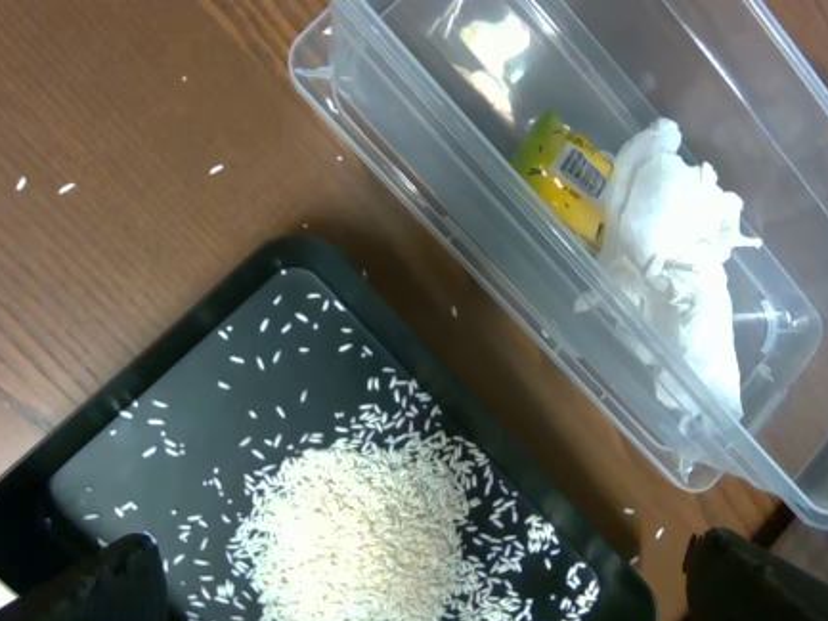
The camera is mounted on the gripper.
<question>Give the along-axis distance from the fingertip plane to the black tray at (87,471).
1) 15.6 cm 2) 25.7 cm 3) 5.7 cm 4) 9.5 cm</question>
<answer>1</answer>
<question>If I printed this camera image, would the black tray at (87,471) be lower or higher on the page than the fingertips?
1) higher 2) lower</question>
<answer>1</answer>
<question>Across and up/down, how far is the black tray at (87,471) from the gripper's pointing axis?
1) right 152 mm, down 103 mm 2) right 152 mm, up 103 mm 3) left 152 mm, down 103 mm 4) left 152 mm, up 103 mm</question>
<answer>3</answer>
